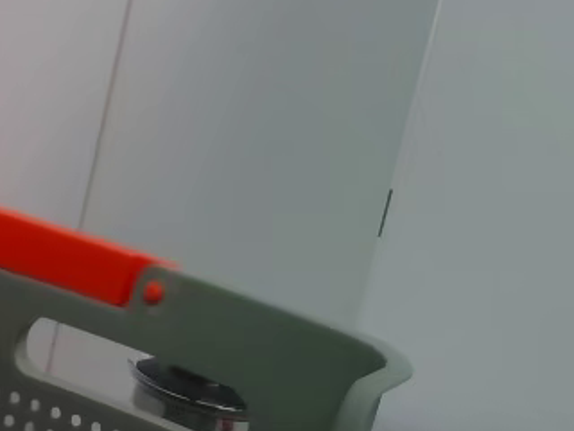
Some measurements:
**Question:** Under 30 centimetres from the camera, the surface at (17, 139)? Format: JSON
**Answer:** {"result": false}

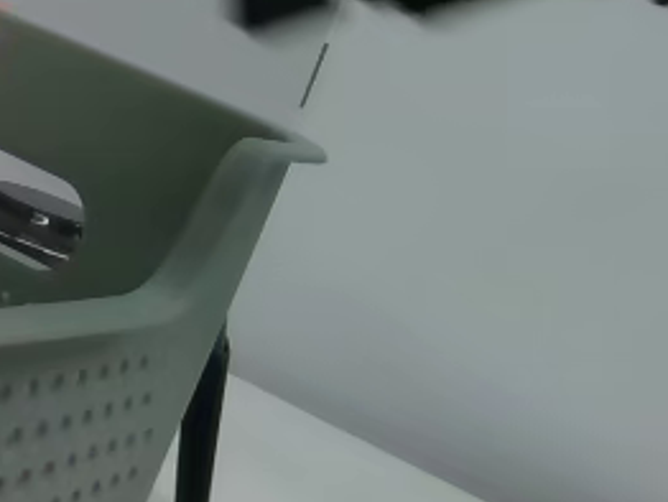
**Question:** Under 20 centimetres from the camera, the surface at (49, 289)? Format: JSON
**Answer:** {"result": false}

